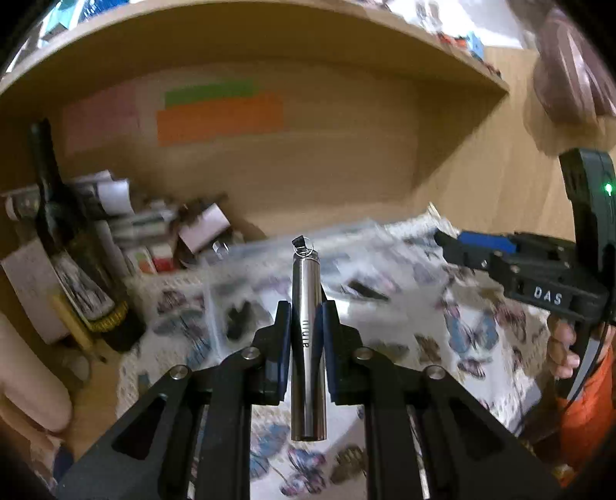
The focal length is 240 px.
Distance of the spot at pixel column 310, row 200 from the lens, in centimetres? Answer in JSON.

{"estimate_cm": 44.9}

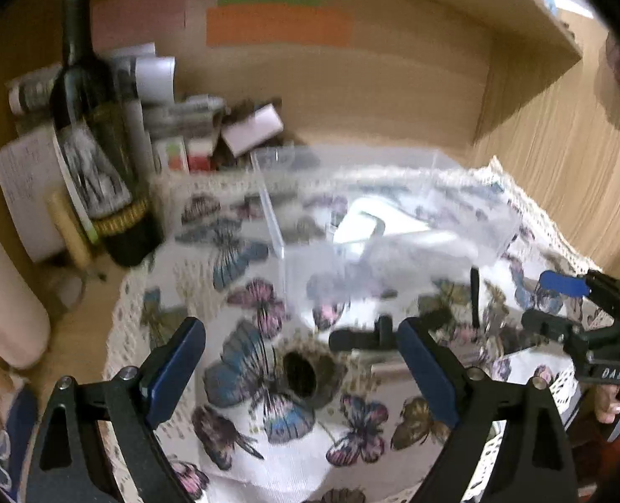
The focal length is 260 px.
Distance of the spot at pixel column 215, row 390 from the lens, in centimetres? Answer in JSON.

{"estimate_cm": 14.6}

